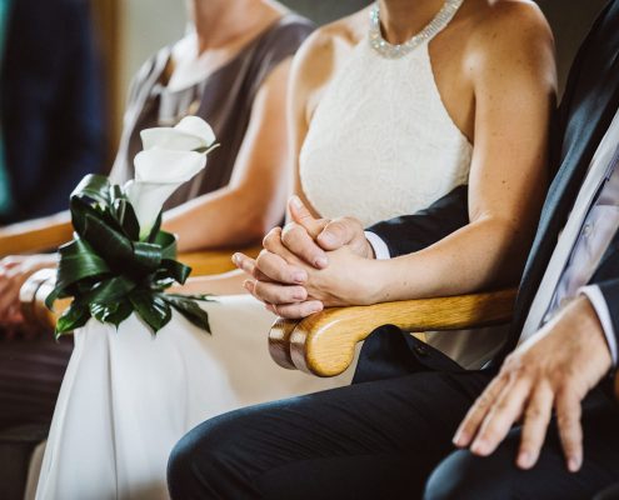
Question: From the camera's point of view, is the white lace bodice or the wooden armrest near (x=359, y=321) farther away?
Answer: white lace bodice

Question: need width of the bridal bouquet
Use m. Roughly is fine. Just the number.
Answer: 0.2

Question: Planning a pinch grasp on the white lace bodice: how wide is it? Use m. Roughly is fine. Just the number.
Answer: 0.3

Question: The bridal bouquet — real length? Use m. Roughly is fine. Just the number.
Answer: 0.3

